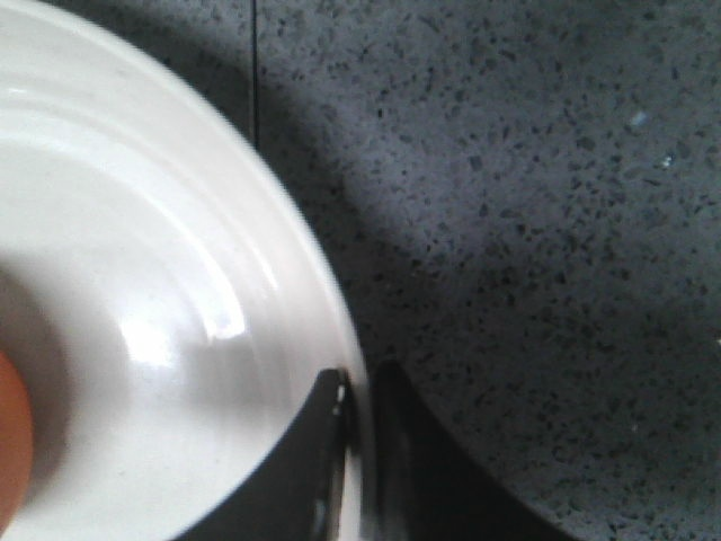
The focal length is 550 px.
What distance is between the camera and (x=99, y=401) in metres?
0.141

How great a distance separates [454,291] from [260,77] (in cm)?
7.0

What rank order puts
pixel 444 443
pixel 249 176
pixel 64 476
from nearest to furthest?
pixel 444 443 → pixel 249 176 → pixel 64 476

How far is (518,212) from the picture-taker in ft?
0.432

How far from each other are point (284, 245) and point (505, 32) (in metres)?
0.070

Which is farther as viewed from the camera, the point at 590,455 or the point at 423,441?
the point at 590,455

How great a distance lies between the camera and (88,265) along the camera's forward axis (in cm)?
13.6

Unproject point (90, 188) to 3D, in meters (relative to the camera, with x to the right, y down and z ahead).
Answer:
(-0.063, -0.016, 0.133)

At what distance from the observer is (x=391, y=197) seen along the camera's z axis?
134 millimetres

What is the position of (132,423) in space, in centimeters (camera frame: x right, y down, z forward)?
(-5.7, 4.2, 14.1)

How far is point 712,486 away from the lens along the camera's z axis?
133 millimetres

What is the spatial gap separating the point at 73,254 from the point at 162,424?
47 mm

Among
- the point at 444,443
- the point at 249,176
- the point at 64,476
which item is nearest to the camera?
the point at 444,443

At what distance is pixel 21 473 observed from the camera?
0.446ft

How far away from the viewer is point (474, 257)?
133mm

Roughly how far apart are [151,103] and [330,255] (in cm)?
5.3

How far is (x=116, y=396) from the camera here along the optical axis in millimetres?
141

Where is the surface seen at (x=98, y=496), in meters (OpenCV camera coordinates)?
(-0.066, 0.061, 0.144)

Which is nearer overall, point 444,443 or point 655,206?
point 444,443

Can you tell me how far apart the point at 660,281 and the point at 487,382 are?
47 millimetres

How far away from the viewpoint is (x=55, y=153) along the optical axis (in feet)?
0.433

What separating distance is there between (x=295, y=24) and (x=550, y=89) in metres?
0.061

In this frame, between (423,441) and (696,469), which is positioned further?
(696,469)
